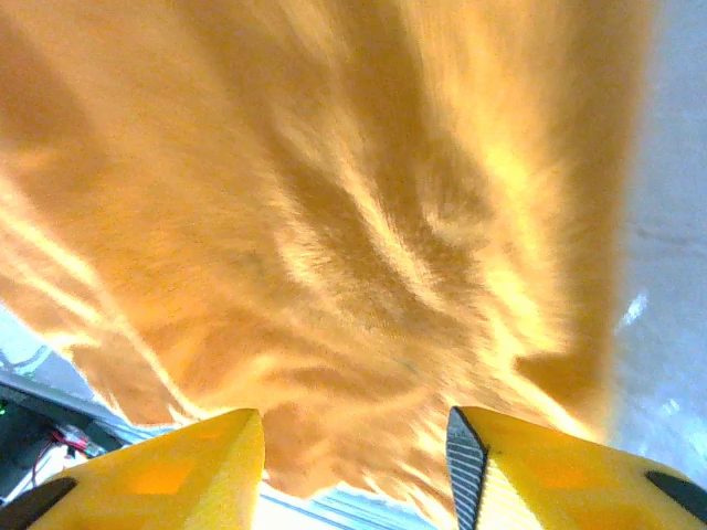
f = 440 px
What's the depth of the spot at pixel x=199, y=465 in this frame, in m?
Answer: 0.067 m
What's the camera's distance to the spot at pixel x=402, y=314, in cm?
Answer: 9.6 cm
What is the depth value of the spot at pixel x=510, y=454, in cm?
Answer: 6.8 cm
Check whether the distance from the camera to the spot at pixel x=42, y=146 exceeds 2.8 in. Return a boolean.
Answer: True
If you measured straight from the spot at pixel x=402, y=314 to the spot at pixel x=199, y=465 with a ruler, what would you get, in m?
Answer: 0.050 m
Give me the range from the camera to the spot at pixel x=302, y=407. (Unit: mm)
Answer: 139 mm
